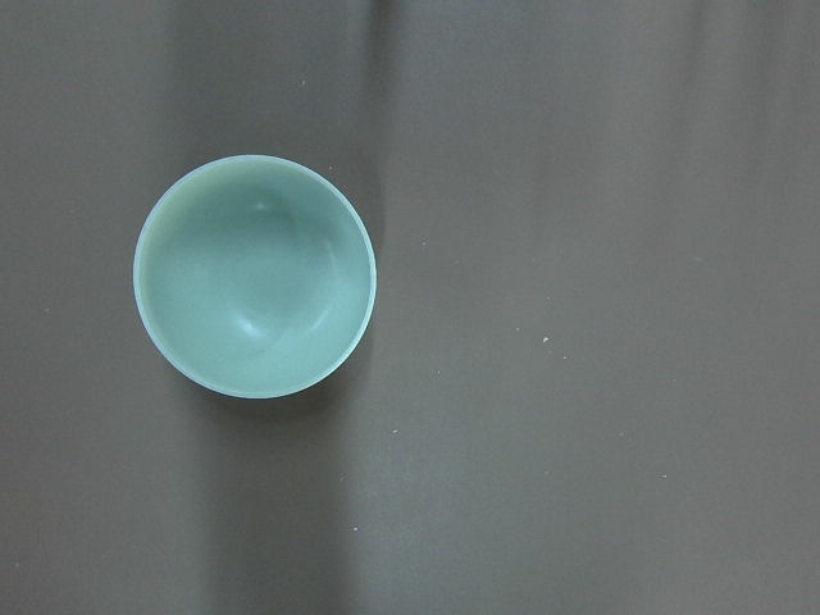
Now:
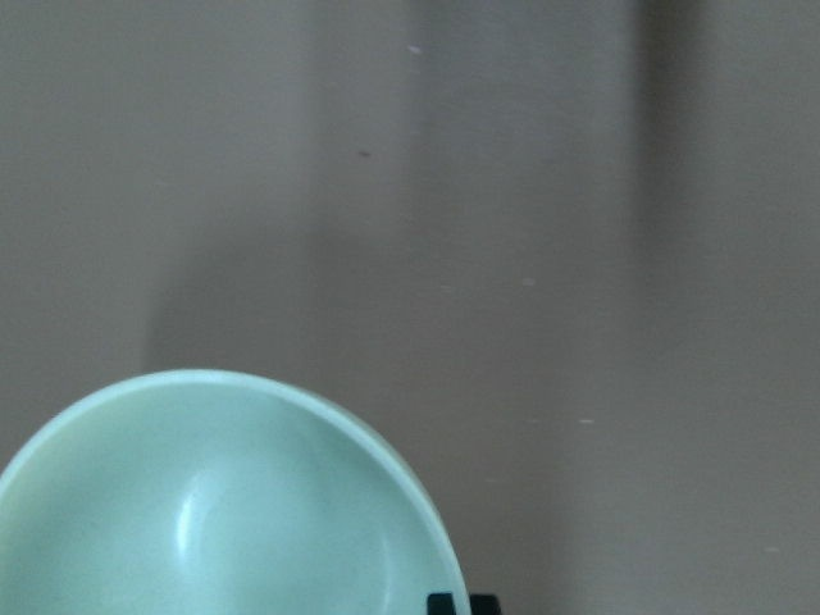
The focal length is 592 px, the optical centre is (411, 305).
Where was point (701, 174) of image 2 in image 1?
[402, 28]
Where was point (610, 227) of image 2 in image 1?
[352, 53]
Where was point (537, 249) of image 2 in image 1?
[311, 63]
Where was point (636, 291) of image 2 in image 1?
[364, 91]
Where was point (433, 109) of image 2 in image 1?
out of view
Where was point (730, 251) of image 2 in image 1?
[415, 72]
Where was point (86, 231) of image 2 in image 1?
[29, 30]
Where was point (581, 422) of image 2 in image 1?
[330, 166]
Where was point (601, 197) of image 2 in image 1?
[348, 36]
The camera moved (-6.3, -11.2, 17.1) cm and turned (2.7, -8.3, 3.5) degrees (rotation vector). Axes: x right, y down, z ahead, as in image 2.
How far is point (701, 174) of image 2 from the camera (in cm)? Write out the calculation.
Match in image 1: (402, 28)
Lens distortion: small
Corrected for the turn = (402, 28) rotated by (-2.7, 8.3, -3.5) degrees = (472, 58)
Parallax in x = 472 − 701 = -229 px
Pixels from centre = 472 − 411 = 61 px
Depth = (focal length × move right − pixels from centre × move ahead) / parallax = (592 × (-6.3) − 61 × 17.1) / (-229) = (-3729.6 − 1043.1) / (-229) = -4772.7 / (-229) = 20.8 cm
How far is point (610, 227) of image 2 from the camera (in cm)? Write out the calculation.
Match in image 1: (352, 53)
Lens distortion: small
Corrected for the turn = (352, 53) rotated by (-2.7, 8.3, -3.5) degrees = (424, 88)
Parallax in x = 424 − 610 = -186 px
Pixels from centre = 424 − 411 = 13 px
Depth = (focal length × move right − pixels from centre × move ahead) / parallax = (592 × (-6.3) − 13 × 17.1) / (-186) = (-3729.6 − 222.3) / (-186) = -3951.9 / (-186) = 21.2 cm
